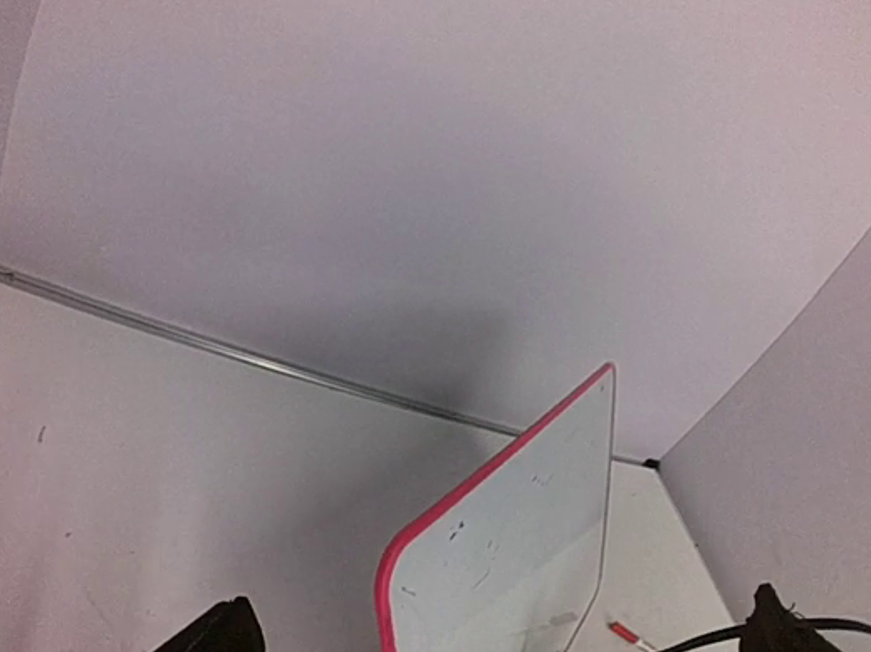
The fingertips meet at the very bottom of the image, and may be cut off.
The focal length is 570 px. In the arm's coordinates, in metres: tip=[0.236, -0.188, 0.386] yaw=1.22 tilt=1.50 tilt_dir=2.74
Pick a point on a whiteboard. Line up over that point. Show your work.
Whiteboard: at (500, 575)
Spot straight below the gripper: below the image
Gap right in the image ≈ 0.123 m
Gap up in the image ≈ 0.181 m
Image right, in the arm's axes = (cos(yaw), sin(yaw)) = (cos(1.22), sin(1.22)) = (0.344, 0.939)
Image up, in the arm's axes = (-sin(yaw), cos(yaw)) = (-0.939, 0.344)
Move = gap right × image right + gap up × image up = 0.123 × (0.344, 0.939) + 0.181 × (-0.939, 0.344) = (-0.128, 0.178) m
New position = tip + move = (0.236, -0.188) + (-0.128, 0.178) = (0.108, -0.010) m
Length of the move = √((-0.128)² + 0.178²) = 0.219 m
Already lined up (within 0.02 m)? 0.219 ≥ 0.02, so no
